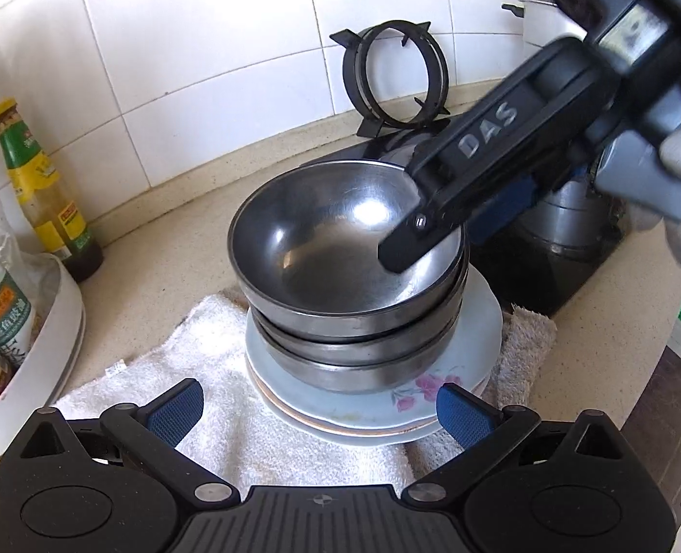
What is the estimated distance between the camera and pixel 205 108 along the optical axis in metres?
0.38

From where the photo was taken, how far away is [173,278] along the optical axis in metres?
0.29

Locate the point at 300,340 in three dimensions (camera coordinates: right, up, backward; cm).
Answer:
(-1.6, -2.6, -14.6)

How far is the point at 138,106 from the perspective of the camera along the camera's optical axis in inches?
13.09

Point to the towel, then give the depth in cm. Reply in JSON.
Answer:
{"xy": [236, 410], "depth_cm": 19.6}

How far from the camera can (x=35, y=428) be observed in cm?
6.3

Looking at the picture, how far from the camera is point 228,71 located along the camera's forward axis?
36.9 cm

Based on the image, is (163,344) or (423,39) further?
(423,39)

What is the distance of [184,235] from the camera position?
34.2 centimetres

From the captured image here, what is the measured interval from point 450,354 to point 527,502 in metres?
0.13

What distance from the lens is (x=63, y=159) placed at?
30.8cm

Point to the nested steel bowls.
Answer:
(342, 260)

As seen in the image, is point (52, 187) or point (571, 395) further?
point (52, 187)

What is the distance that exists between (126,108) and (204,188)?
0.461 ft

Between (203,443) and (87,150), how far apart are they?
0.35 meters

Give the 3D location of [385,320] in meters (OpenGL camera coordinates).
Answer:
(0.016, -0.016, -0.131)

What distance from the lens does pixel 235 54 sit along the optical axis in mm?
358

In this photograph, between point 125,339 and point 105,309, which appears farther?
point 105,309

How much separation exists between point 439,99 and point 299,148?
0.749ft
